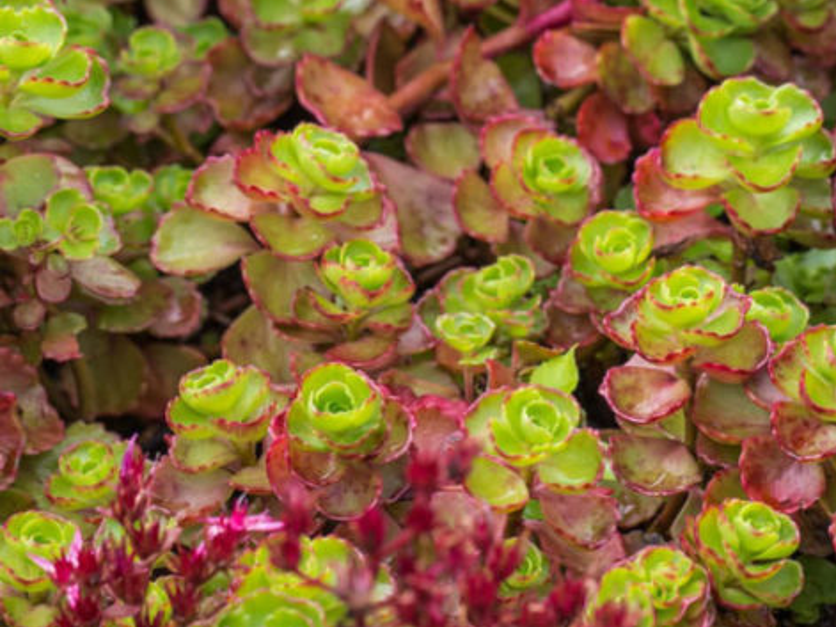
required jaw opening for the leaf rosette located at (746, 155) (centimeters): 2.9
